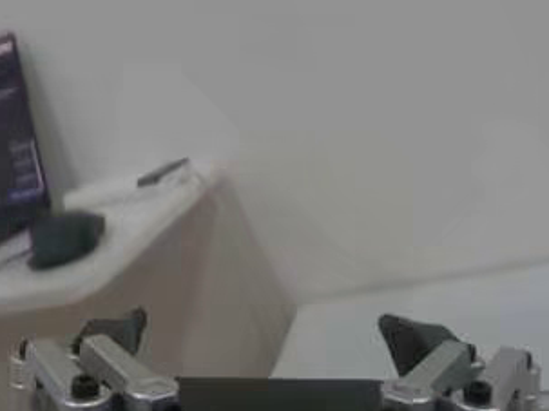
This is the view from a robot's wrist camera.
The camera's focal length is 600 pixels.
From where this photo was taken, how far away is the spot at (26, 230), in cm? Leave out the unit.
71.0
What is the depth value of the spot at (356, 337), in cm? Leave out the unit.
67.8
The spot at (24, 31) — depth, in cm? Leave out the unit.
78.9
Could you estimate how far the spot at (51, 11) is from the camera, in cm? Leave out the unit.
77.0
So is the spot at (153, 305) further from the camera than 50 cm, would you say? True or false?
true
